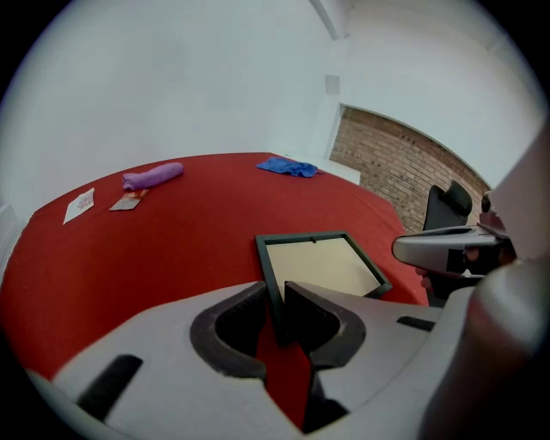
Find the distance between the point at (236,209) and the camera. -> 8.6in
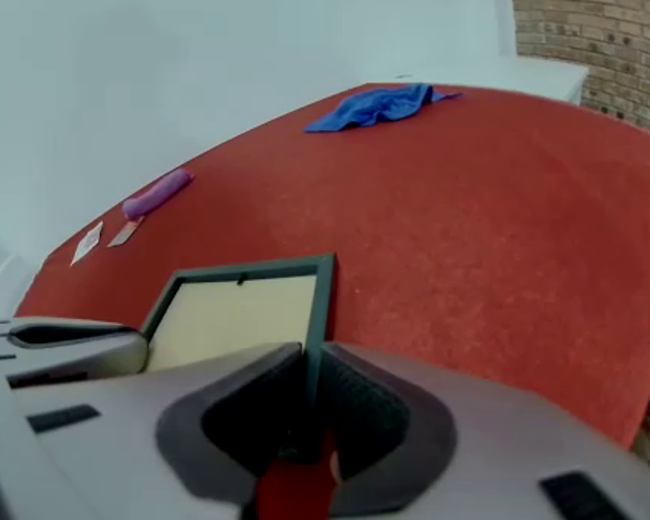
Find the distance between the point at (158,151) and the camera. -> 19.5in
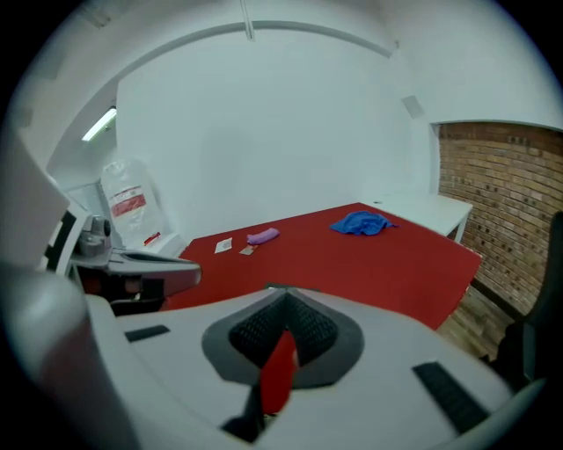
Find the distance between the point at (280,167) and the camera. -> 29.6in
